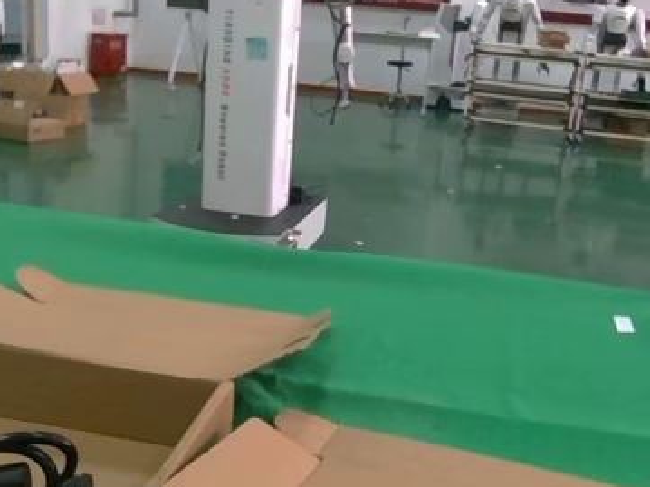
depth of the spot at pixel (102, 0): 675.4 cm
camera-to-spot at pixel (587, 429) distance: 51.2 cm
distance camera to the spot at pixel (169, 366): 48.9 cm
line length the spot at pixel (102, 0) to the spot at pixel (102, 315): 683.5 cm
farther-by the spot at pixel (62, 87) vs the spot at pixel (102, 315): 439.5 cm
closer to camera (the spot at pixel (417, 419) vs the spot at pixel (460, 4)): The spot at pixel (417, 419)
